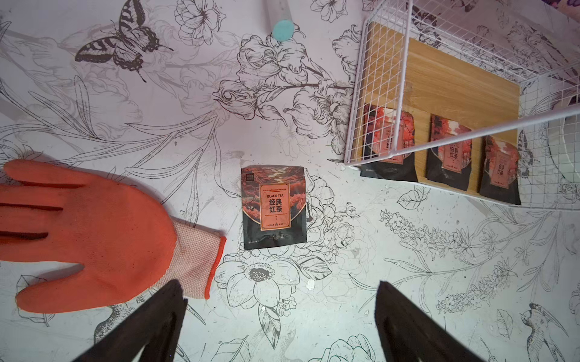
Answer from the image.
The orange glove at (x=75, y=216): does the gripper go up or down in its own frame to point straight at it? down
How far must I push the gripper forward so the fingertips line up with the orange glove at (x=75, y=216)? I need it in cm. 8.8 centimeters
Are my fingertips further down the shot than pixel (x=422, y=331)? no
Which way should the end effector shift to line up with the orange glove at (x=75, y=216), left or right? left
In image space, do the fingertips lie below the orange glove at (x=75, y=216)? yes
